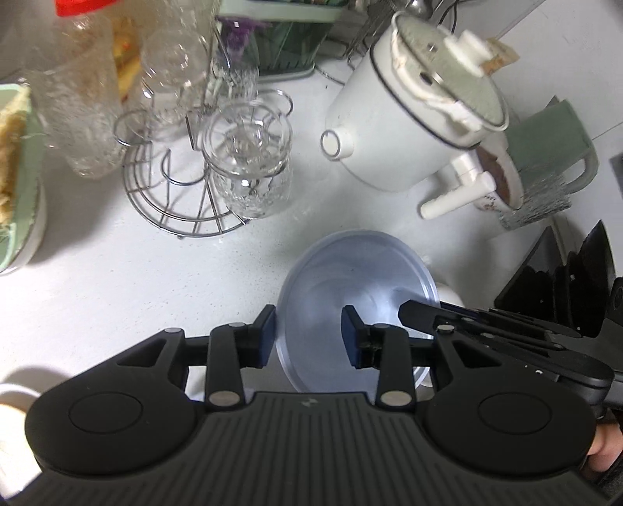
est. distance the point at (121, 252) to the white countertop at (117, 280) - 27 millimeters
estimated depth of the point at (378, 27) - 382 millimeters
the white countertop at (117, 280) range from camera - 222 millimeters
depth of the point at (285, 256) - 297 millimeters
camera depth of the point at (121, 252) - 231 millimeters
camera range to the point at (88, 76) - 150 millimeters
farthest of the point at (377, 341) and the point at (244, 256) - the point at (244, 256)
